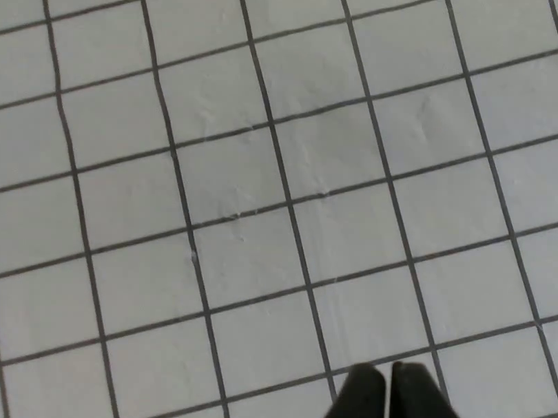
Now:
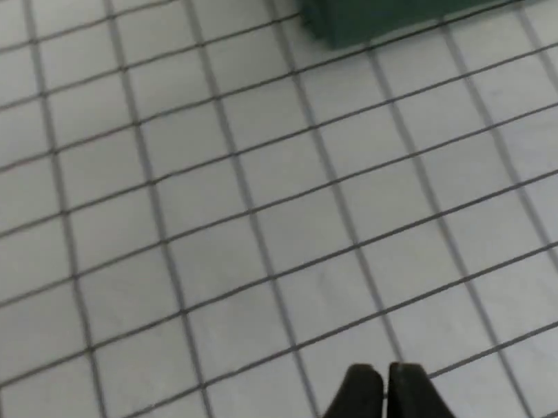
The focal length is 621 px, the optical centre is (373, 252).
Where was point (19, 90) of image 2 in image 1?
out of view
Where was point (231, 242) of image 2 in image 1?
[327, 53]
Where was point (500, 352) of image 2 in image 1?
out of view
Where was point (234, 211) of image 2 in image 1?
[333, 18]
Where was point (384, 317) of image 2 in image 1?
[488, 160]
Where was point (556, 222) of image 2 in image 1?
out of view
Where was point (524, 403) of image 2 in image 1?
out of view
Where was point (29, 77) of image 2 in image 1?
out of view
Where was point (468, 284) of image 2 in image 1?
out of view
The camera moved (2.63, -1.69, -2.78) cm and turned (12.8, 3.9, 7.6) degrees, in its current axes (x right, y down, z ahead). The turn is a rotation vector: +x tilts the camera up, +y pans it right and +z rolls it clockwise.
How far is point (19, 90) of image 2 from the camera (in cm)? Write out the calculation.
Same point in image 1: out of view, so can't triangulate
Depth ≈ 37.9 cm
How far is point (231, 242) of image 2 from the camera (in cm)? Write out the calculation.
Same point in image 1: (327, 53)
Lens distortion: small
With the camera's turn undone = (327, 53) rotated by (-12.8, -3.9, -7.6) degrees = (271, 207)
Parallax in x = 271 − 231 = 40 px
Pixels from centre = 271 − 373 = -102 px
Depth = (focal length × move right − pixels from centre × move ahead) / parallax = (621 × 2.63 − (-102) × (-2.78)) / 40 = (1633.23 − 283.56) / 40 = 1349.67 / 40 = 33.7 cm
